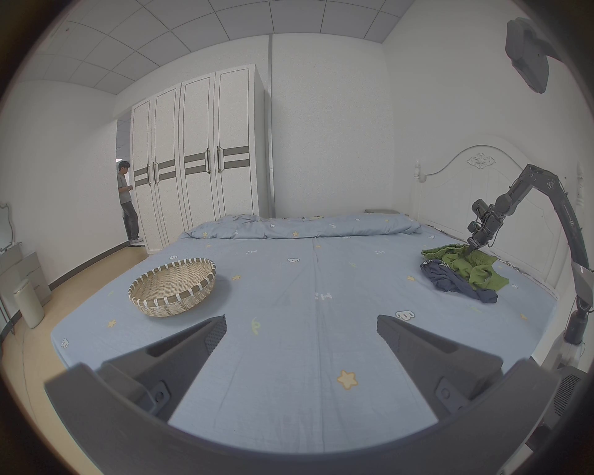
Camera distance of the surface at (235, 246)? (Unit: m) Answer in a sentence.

The picture puts the surface at (235, 246) at a depth of 0.82 m.

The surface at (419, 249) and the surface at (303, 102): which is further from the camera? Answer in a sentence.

Checking the surface at (419, 249) against the surface at (303, 102), the farther from the camera turns out to be the surface at (303, 102).

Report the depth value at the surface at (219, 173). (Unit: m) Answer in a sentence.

Relative to the camera, the surface at (219, 173) sits at a depth of 1.32 m.

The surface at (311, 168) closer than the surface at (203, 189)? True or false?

False

